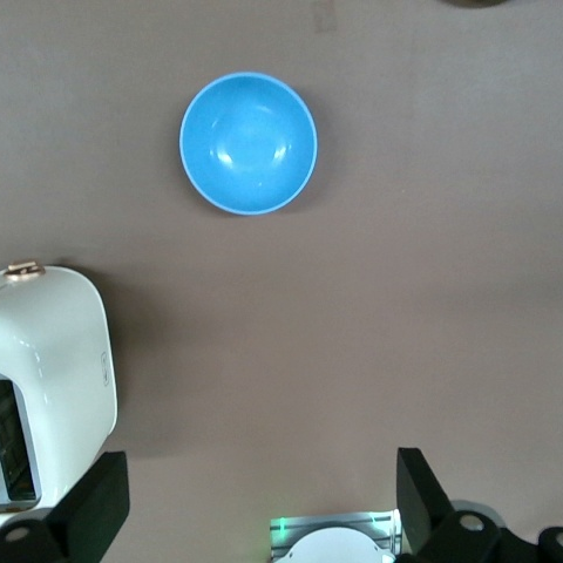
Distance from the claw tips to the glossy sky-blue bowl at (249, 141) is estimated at 39.0cm.
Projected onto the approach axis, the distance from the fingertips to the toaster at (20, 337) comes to 22.0cm.
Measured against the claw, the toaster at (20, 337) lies left.
